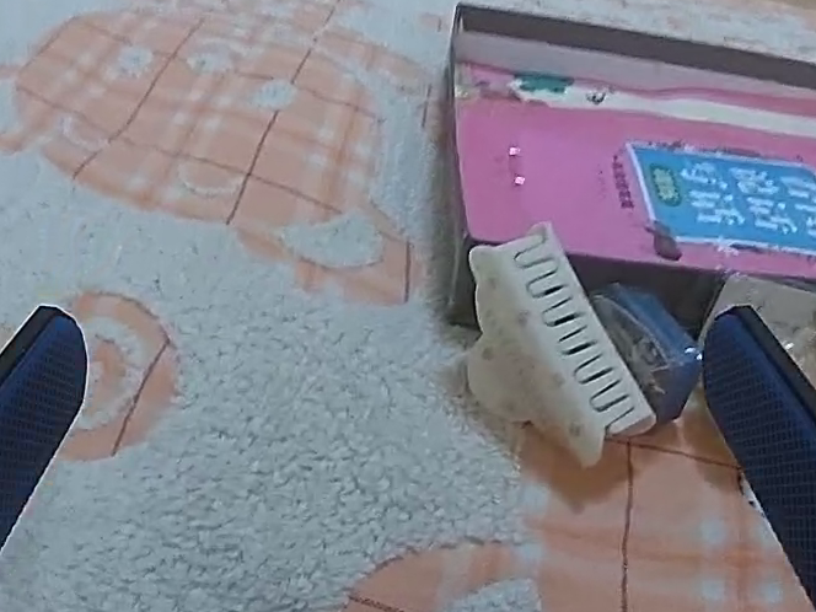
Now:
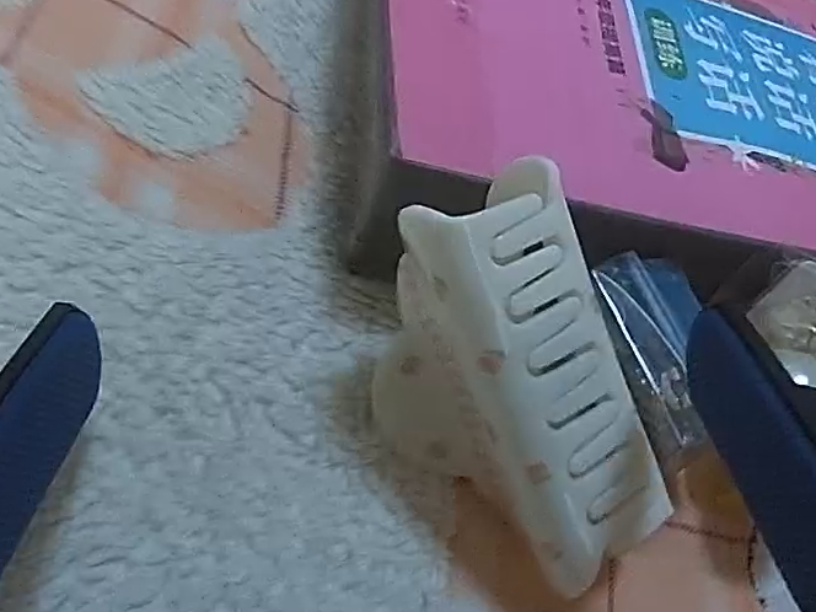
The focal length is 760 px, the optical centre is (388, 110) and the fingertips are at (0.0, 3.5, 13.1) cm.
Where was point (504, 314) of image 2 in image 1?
[526, 293]
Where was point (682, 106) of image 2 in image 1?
[677, 222]
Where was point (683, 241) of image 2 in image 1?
[656, 274]
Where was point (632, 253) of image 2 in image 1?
[618, 283]
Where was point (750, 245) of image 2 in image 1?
[701, 271]
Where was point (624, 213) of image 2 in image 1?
[613, 259]
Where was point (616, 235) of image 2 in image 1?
[608, 273]
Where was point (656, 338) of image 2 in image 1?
[636, 326]
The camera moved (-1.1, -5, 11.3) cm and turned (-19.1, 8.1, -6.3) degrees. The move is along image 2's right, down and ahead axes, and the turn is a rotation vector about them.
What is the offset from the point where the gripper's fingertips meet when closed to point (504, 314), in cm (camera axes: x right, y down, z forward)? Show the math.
In image 1: (526, 293)
Lens distortion: small
Without the rotation = (526, 293) rotated by (19.1, -8.1, 6.3) degrees = (408, 43)
Parallax in y = 43 − 314 = -271 px
Pixels from centre = 43 − 110 = -67 px
Depth = (focal length × move down − pixels from centre × move ahead) ÷ parallax = (760 × (-5) − (-67) × 11.3) ÷ (-271) = (-3800 − (-757.1)) ÷ (-271) = -3042.9 ÷ (-271) = 11.2 cm
Right of the camera = (x − centre x) × depth ÷ focal length = (504 − 388) × 11.2 ÷ 760 = 1.7 cm
Down from the camera = (y − centre y) × depth ÷ focal length = (314 − 110) × 11.2 ÷ 760 = 3.0 cm
Offset = (right, down, depth) − fingertips = (1.7, 3.0, 11.2) − (0.0, 3.5, 13.1) = (1.7, -0.5, -1.9) cm
If I closed now, would that point be between the fingertips? yes
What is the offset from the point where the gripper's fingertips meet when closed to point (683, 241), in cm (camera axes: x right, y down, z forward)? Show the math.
In image 1: (656, 274)
Lens distortion: large, but it has little effect on this depth
Without the rotation = (656, 274) rotated by (19.1, -8.1, 6.3) degrees = (531, 38)
Parallax in y = 38 − 241 = -203 px
Pixels from centre = 38 − 110 = -72 px
Depth = (focal length × move down − pixels from centre × move ahead) ÷ parallax = (760 × (-5) − (-72) × 11.3) ÷ (-203) = (-3800 − (-813.6)) ÷ (-203) = -2986.4 ÷ (-203) = 14.7 cm
Right of the camera ≈ 6.1 cm
Down from the camera ≈ 2.7 cm
Offset = (right, down, depth) − fingertips = (6.1, 2.7, 14.7) − (0.0, 3.5, 13.1) = (6.1, -0.8, 1.6) cm
If I closed now, would that point be between the fingertips? no
